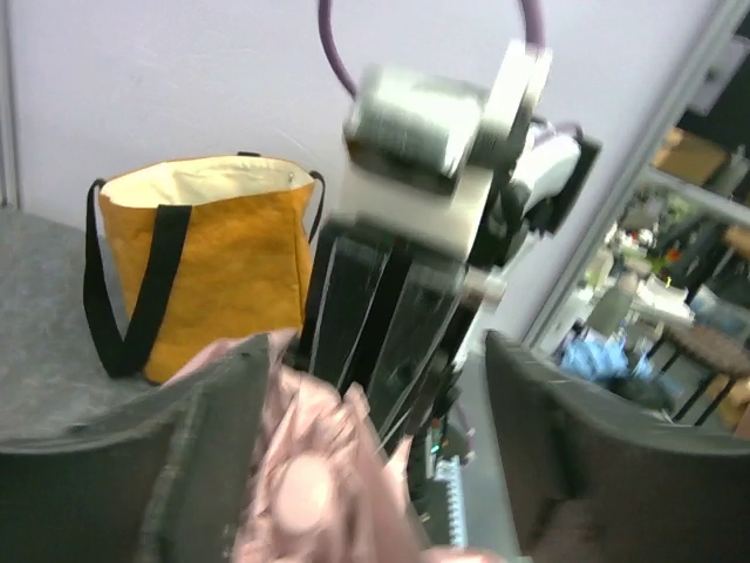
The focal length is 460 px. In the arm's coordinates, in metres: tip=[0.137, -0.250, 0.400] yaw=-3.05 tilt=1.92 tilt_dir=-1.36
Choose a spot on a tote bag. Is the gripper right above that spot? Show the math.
Tote bag: pixel (204, 233)
Where the gripper would land: (352, 408)
Error right in the picture ≈ -0.152 m
Error up in the picture ≈ 0.335 m
Picture right, in the arm's axes = (cos(yaw), sin(yaw)) = (cos(-3.05), sin(-3.05)) = (-0.996, -0.091)
Picture up, in the arm's axes = (-sin(yaw), cos(yaw)) = (0.091, -0.996)
Move = error right · picture right + error up · picture up = -0.152 · (-0.996, -0.091) + 0.335 · (0.091, -0.996) = (0.182, -0.320) m
Goal = tip + move = (0.137, -0.250) + (0.182, -0.320) = (0.319, -0.570) m
Distance to move = √(0.182² + (-0.320)²) = 0.368 m
Lined up (within 0.02 m)? 0.368 ≥ 0.02, so no
